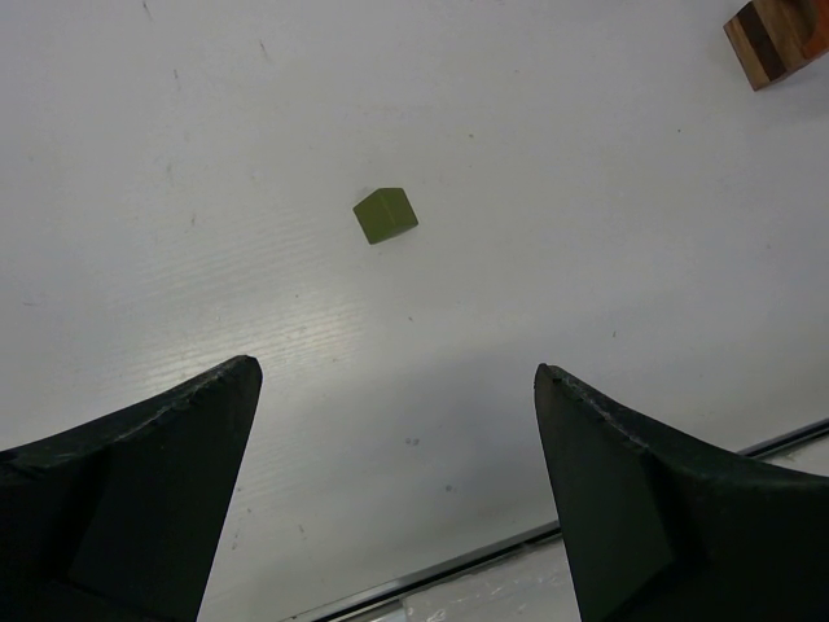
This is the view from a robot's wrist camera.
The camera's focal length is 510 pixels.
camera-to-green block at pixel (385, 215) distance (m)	0.343
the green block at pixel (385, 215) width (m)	0.037
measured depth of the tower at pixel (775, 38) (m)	0.371
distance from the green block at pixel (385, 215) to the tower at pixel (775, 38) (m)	0.318
